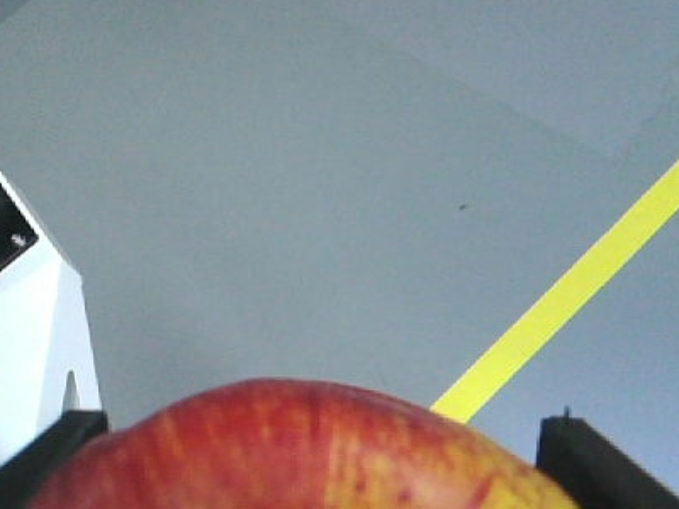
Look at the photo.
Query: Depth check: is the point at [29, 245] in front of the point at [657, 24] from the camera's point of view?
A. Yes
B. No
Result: A
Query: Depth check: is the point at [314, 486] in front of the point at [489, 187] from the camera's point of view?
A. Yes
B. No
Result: A
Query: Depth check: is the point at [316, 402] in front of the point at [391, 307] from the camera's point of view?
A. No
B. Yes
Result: B
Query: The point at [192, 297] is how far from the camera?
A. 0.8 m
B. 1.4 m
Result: B
